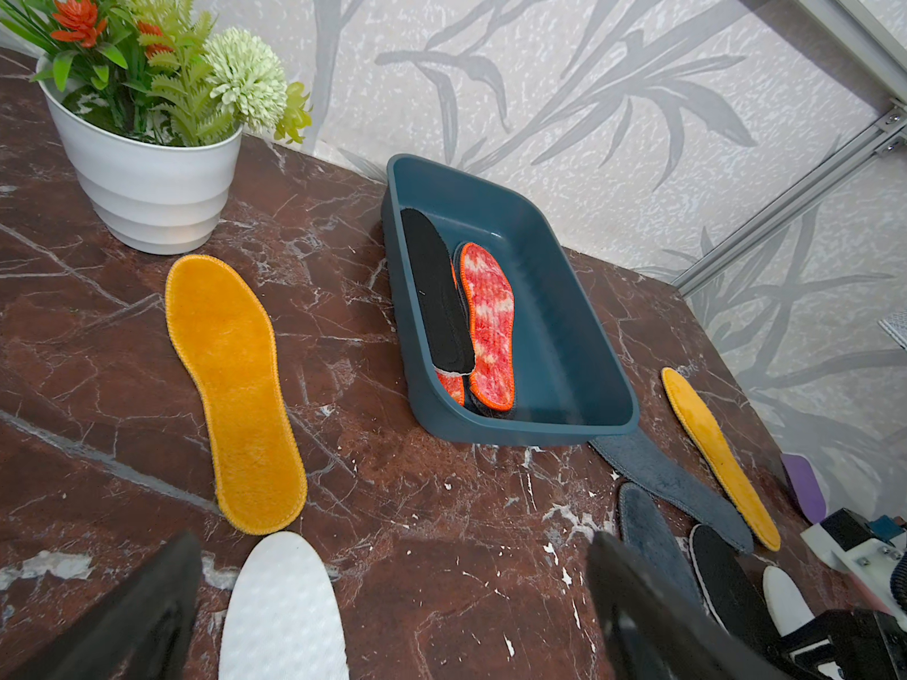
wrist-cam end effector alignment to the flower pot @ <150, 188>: Left 180 millimeters, up 53 millimeters
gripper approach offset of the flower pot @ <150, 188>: 231 millimeters
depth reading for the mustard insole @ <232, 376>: 304 millimeters
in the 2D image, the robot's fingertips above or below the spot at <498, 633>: Above
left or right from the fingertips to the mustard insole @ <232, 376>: Left
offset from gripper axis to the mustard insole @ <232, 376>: Left 131 millimeters, down 75 millimeters
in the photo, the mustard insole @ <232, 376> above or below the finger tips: Above
